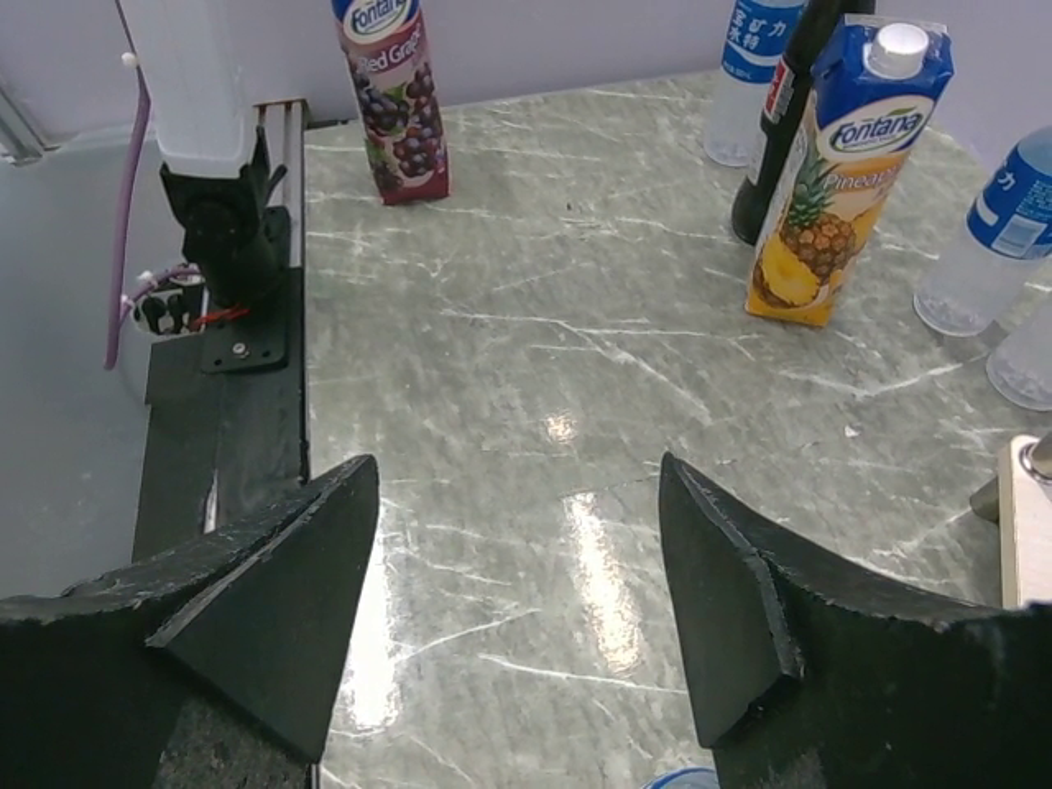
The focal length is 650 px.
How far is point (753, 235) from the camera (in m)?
0.607
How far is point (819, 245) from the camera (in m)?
0.483
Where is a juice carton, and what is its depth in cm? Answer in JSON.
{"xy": [382, 32], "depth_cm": 51.5}
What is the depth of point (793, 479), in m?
0.481
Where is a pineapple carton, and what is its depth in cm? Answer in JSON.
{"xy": [885, 69], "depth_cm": 38.3}
